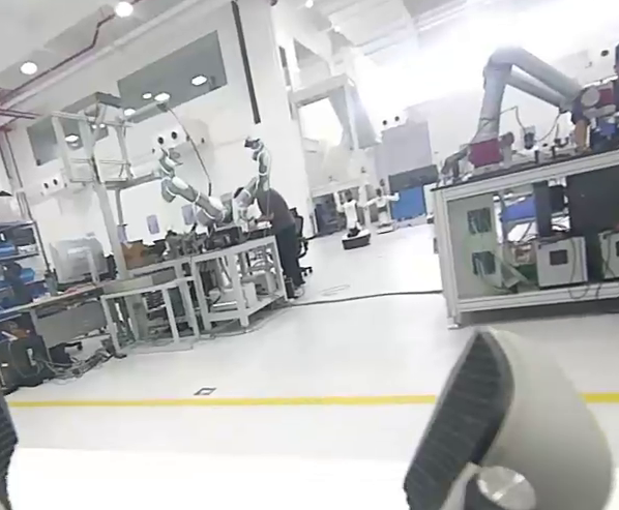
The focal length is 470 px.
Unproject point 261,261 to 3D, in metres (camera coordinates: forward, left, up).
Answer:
(4.858, 0.539, -0.101)

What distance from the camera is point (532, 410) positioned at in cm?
7.8

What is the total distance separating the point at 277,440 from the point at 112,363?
2.491 meters

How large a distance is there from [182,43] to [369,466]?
7.776 metres

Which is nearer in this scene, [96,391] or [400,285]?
[96,391]

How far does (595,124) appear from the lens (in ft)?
11.161

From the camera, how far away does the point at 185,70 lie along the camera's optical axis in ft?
23.870

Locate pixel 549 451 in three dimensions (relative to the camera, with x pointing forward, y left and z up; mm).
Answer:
(77, -36, -31)

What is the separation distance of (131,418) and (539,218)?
9.462 ft

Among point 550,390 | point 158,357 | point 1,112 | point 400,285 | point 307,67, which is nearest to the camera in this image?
point 550,390

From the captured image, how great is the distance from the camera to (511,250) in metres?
3.351

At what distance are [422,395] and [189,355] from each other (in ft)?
6.941

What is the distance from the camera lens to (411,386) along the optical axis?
244.6 cm

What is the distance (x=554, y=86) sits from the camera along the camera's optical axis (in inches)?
134.40

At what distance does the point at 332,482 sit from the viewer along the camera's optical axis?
1.693 ft

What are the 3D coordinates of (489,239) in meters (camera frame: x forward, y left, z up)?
(3.283, -1.094, 0.055)

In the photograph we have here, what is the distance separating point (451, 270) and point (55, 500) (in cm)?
303.7

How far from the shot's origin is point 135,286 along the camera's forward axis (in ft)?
13.770

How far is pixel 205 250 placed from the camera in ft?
14.349

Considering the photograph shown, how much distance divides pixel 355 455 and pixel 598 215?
2243 millimetres

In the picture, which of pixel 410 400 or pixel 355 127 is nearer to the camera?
pixel 410 400

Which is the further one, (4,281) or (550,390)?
(4,281)

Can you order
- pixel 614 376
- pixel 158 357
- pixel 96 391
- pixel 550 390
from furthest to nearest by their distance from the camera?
pixel 158 357 > pixel 96 391 > pixel 614 376 > pixel 550 390
